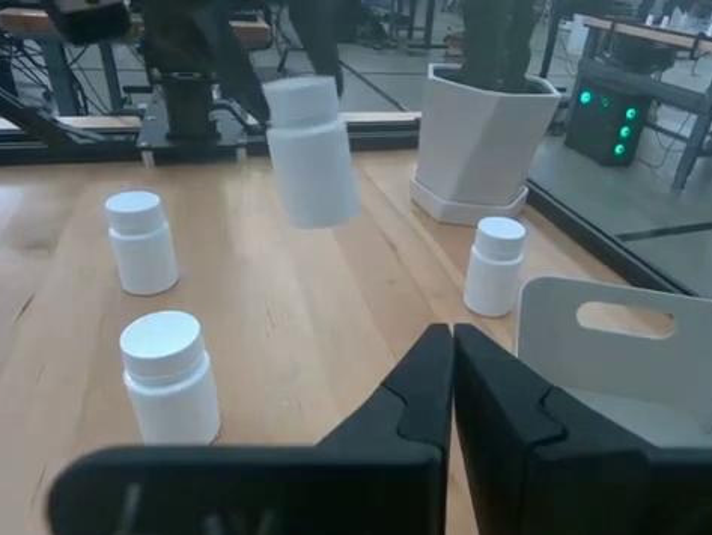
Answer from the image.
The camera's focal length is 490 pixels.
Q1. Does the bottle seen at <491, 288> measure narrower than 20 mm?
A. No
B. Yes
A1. A. No

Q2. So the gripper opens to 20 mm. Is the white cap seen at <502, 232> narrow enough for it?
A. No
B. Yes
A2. A. No

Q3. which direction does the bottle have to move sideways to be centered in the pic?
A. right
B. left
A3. B. left

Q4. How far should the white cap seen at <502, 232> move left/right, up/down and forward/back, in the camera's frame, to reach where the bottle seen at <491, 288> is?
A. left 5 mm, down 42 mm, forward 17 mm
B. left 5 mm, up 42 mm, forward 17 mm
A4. A. left 5 mm, down 42 mm, forward 17 mm

